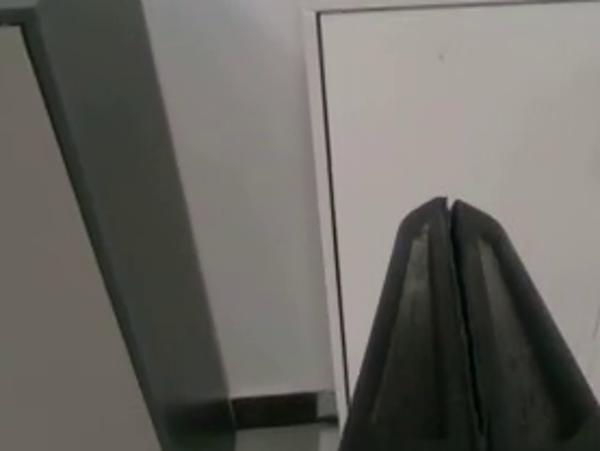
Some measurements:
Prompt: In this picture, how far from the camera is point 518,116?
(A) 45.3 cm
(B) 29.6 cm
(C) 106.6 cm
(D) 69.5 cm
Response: A

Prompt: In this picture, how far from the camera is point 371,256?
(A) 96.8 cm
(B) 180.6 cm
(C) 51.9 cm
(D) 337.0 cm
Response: C

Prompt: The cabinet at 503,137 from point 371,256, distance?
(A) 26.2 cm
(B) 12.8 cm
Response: B

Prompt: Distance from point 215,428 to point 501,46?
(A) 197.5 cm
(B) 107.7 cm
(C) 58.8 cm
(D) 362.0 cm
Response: C

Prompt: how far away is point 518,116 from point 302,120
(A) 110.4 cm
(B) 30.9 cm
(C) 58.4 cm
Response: B

